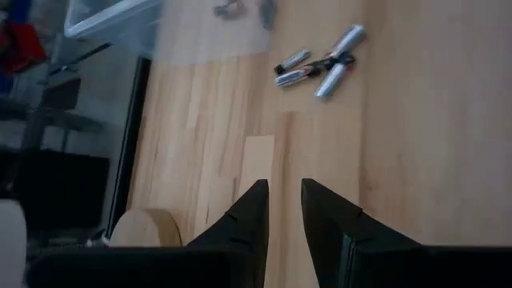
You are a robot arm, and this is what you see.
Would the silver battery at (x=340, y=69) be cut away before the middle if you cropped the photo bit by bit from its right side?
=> Yes
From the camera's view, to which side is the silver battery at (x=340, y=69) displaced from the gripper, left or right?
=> Right
